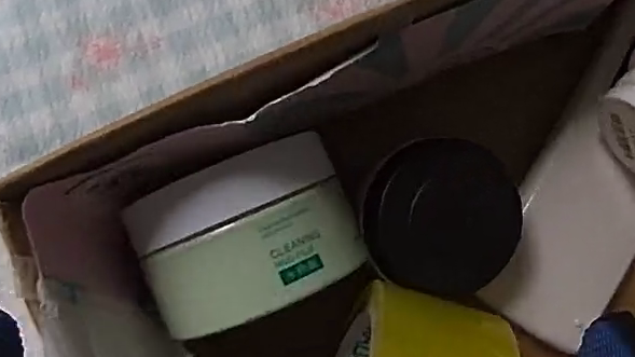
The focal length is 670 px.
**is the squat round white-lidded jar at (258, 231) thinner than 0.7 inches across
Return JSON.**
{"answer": false}

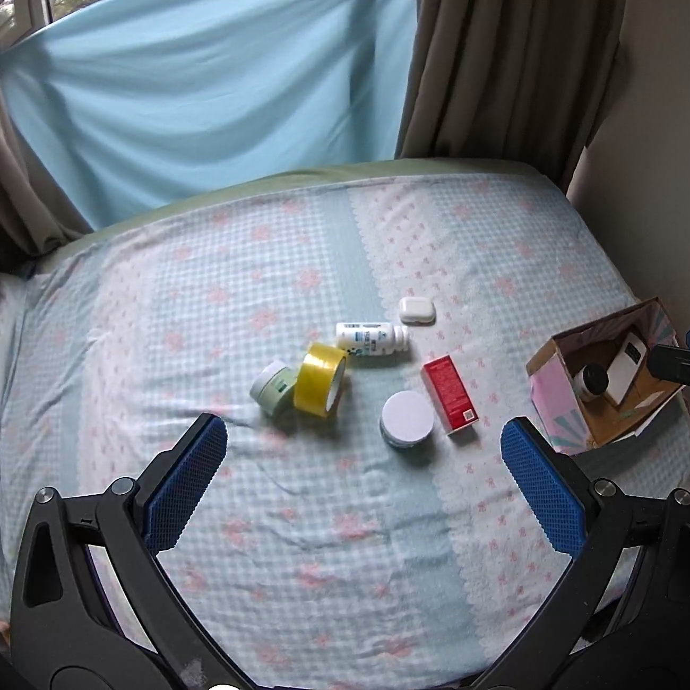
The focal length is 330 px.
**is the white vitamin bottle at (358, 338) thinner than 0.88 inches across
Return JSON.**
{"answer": false}

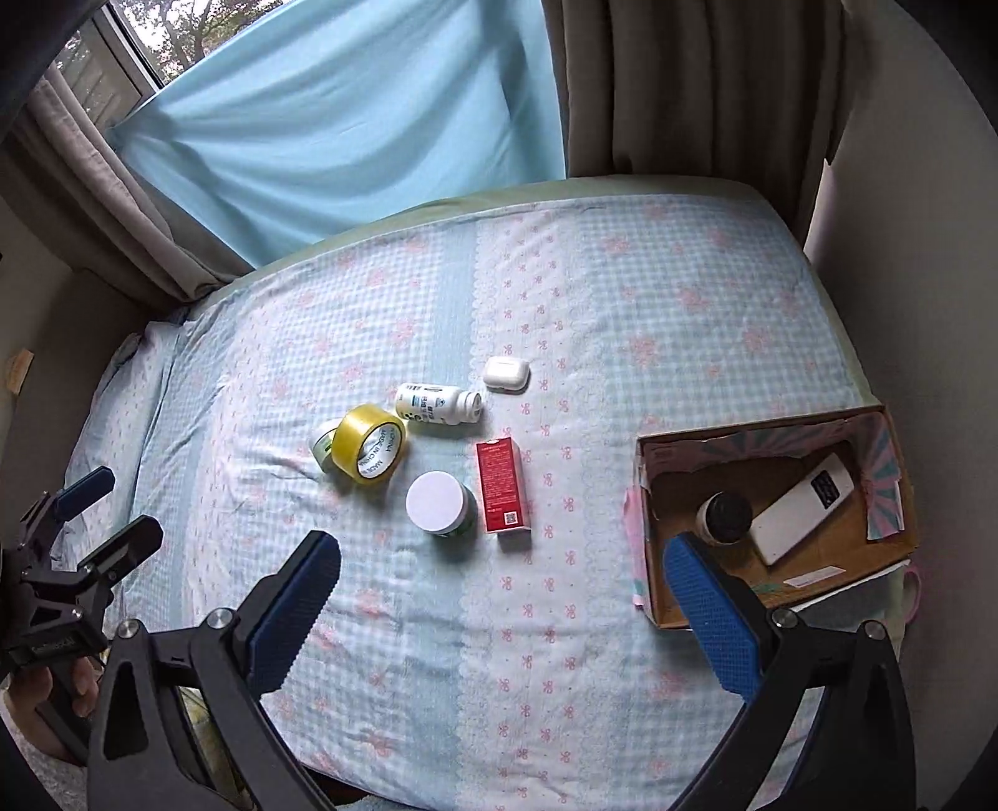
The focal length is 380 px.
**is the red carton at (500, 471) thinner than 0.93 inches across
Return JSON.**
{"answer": false}

